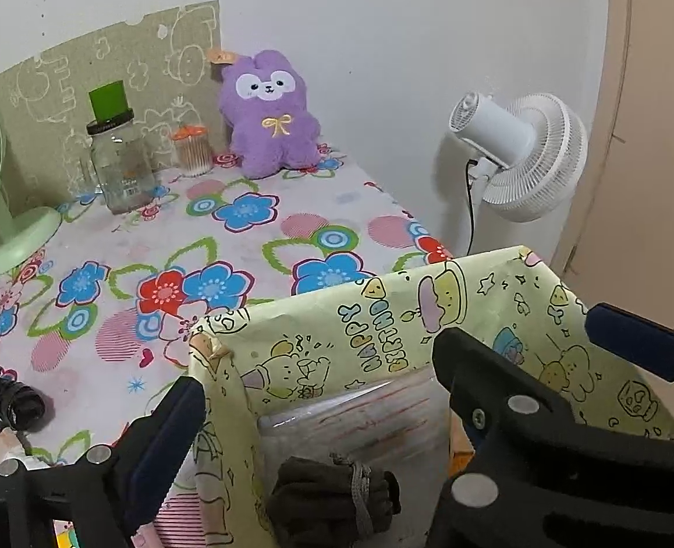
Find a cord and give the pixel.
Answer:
(361,499)

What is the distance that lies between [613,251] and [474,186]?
66.1cm

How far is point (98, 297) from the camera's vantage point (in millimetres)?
320

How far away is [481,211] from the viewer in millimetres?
977

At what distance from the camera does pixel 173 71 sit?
1.594ft

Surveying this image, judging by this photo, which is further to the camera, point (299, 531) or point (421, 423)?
point (421, 423)

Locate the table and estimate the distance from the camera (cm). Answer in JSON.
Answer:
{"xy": [281, 221], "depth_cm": 41.3}

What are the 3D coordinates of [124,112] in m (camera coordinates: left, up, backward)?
(0.288, 0.223, -0.390)

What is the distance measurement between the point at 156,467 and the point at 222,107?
0.542 metres

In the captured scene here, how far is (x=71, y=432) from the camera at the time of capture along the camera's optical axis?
20.2 centimetres

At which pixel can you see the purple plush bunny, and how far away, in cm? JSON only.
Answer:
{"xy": [269, 116], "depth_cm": 48.1}

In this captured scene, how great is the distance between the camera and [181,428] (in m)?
0.091

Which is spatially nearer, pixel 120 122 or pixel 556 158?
pixel 120 122

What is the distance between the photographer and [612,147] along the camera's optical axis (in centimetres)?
80.9

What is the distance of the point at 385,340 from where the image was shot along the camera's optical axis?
0.200 metres

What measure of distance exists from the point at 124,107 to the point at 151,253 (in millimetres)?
218

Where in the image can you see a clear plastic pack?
[357,413]

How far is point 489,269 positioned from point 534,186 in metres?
0.497

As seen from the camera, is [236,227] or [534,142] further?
[534,142]

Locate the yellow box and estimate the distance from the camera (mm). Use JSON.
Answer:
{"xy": [374, 320], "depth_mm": 187}

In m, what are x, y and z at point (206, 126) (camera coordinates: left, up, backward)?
(0.229, 0.263, -0.569)

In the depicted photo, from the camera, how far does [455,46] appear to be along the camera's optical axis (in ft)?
2.066
